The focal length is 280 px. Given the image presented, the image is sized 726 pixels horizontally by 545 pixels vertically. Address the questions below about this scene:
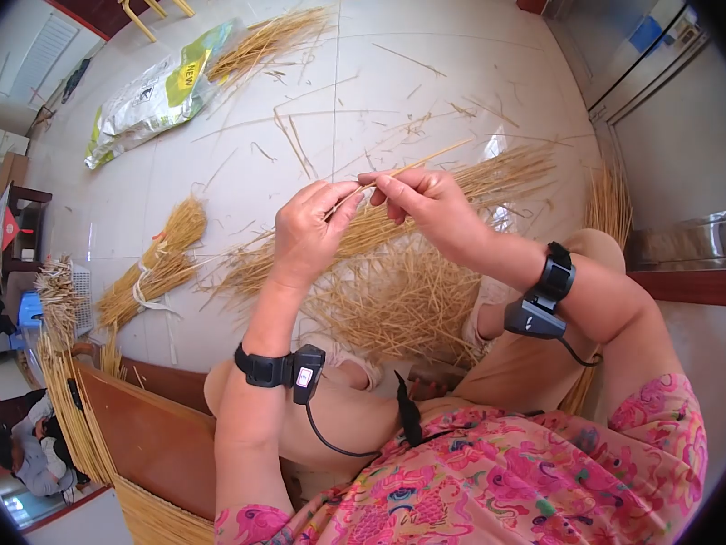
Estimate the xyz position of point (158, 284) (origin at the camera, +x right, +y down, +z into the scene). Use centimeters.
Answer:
(-67.3, 4.4, 74.2)

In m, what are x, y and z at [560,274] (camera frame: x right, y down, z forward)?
(0.192, 0.004, 0.221)

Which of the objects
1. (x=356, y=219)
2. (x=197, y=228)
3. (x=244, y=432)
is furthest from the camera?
(x=197, y=228)

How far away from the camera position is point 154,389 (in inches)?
30.09

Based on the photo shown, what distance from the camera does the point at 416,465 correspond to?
0.251 m

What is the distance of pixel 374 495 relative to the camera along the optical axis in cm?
21.5

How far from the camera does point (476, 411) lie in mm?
367

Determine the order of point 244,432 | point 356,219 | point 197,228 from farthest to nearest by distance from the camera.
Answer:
point 197,228 → point 356,219 → point 244,432

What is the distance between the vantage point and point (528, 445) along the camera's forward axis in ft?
0.665

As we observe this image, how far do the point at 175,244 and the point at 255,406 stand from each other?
2.385 feet

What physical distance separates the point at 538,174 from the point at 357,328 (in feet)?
2.238

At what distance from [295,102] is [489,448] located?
3.176 feet

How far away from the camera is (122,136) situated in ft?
2.615

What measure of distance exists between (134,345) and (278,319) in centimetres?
105.3

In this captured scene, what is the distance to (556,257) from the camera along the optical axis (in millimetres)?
226

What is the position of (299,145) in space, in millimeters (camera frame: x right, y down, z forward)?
(-187, -380, 759)

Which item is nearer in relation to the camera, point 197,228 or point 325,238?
point 325,238

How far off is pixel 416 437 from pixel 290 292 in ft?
0.897

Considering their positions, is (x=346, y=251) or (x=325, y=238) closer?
(x=325, y=238)

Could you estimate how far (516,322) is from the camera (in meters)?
0.245

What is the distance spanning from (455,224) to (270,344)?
0.224m

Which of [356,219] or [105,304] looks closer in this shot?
[356,219]

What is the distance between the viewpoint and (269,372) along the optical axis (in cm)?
27.9
